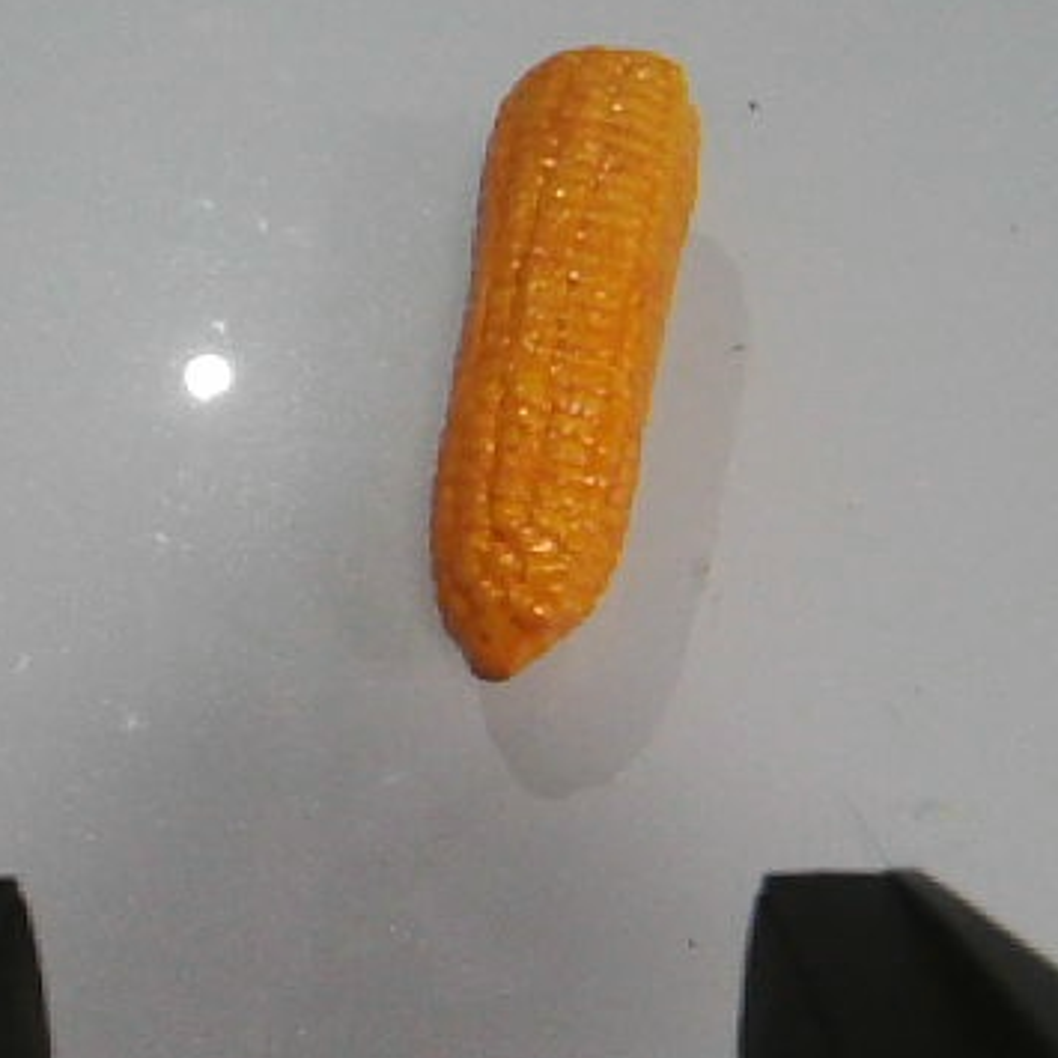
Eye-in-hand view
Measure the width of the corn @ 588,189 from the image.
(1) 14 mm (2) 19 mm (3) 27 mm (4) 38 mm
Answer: 4
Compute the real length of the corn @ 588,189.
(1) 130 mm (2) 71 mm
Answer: 1
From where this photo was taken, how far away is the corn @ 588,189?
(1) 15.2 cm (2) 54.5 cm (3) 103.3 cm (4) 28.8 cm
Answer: 4
